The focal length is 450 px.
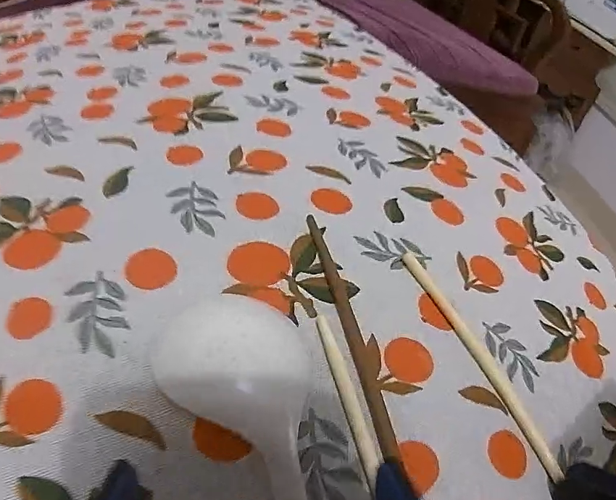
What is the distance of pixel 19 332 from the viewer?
0.140 m

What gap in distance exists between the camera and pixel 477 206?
26.7 cm

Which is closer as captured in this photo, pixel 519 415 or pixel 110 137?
pixel 519 415

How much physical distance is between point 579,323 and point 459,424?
11.9 cm

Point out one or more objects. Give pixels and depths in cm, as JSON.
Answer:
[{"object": "white ceramic spoon", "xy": [259, 411], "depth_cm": 12.9}]

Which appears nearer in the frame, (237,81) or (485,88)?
(237,81)

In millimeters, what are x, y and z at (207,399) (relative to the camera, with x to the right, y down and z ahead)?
(-31, 46, 129)

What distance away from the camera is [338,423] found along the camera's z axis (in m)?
0.147

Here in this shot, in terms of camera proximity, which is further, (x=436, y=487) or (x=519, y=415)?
(x=519, y=415)

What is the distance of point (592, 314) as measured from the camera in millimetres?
234

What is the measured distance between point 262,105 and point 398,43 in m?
0.584

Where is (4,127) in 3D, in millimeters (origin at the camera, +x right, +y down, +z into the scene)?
(-182, -88, 225)

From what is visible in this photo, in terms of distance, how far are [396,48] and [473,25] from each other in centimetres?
57.0

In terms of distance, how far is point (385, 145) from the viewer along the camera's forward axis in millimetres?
285

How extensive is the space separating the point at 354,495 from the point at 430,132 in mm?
263

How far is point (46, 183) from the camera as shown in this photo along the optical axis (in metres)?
0.196

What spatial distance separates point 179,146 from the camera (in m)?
0.235

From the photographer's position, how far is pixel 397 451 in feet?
0.462
